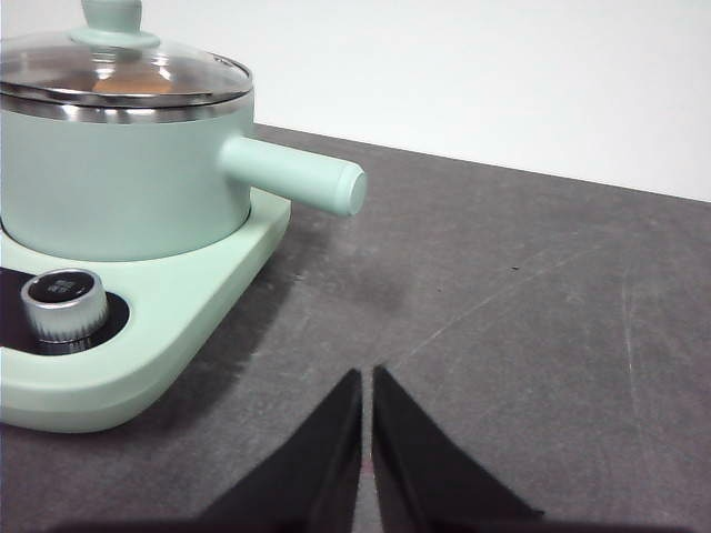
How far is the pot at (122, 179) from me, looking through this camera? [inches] 10.4 inches
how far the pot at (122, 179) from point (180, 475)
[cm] 15.2 centimetres
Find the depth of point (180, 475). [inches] 9.4 inches
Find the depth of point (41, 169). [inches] 10.1 inches
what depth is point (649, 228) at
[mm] 578 millimetres
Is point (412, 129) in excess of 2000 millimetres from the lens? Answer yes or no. No
